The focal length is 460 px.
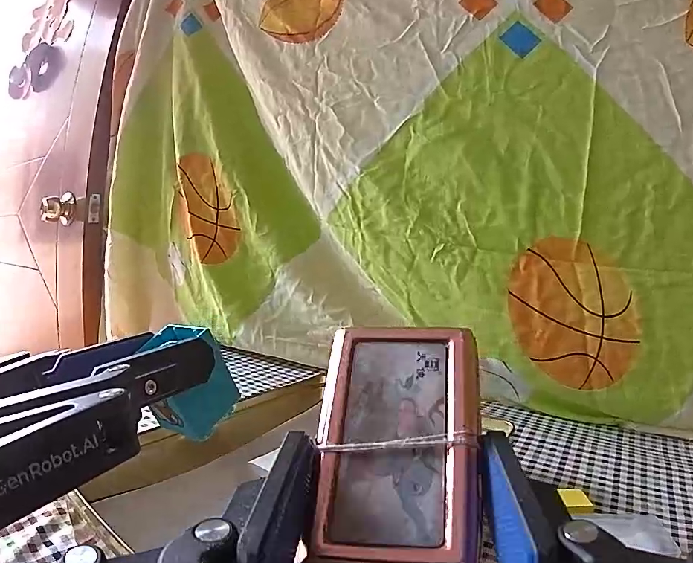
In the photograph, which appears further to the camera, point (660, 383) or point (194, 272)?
point (194, 272)

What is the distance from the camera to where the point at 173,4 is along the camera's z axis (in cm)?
67.7

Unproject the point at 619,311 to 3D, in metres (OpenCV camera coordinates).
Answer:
(0.285, 0.027, 0.416)

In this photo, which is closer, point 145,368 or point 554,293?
point 145,368

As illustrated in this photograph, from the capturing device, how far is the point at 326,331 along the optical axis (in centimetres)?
60.0

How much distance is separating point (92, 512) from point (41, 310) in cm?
87.6

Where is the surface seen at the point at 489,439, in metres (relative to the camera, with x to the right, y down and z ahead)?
(0.035, 0.039, 0.104)

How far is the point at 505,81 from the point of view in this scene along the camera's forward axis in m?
0.458

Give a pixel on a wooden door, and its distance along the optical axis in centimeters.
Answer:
[39, 170], 83.7 centimeters

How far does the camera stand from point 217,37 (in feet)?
2.137

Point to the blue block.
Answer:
[198, 397]

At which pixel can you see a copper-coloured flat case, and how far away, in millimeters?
(397, 453), 105 millimeters

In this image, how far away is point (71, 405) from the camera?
0.333ft

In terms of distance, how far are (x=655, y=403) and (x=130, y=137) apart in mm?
860

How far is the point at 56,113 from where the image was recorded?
2.635ft

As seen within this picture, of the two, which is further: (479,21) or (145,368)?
(479,21)

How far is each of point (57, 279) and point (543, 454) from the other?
912mm

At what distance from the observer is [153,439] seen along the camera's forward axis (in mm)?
285

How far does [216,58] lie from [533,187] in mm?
521

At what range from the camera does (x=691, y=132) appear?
0.369 m
